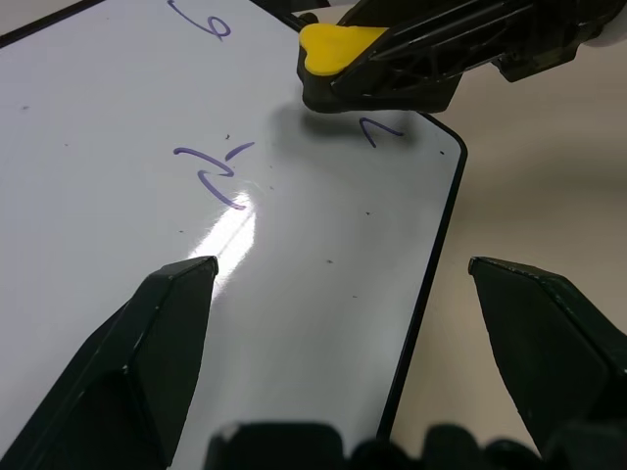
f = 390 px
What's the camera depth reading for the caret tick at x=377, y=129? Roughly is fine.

around 21 centimeters

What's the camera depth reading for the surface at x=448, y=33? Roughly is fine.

around 13 centimeters

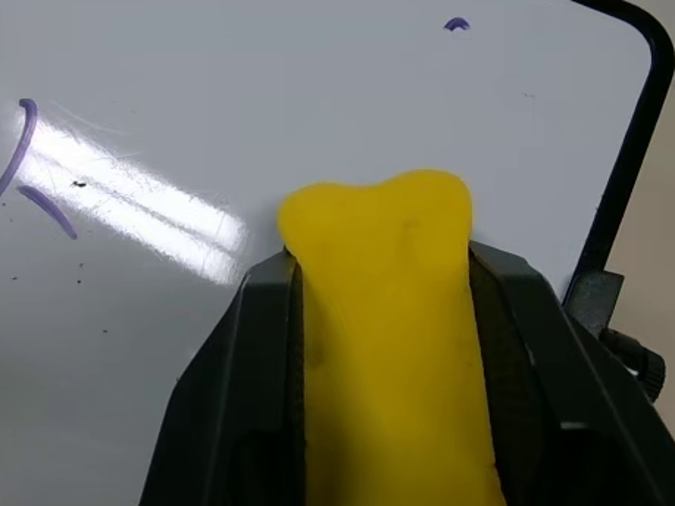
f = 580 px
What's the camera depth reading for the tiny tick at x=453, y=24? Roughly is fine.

around 12 centimeters

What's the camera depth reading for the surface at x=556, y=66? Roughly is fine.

around 12 centimeters

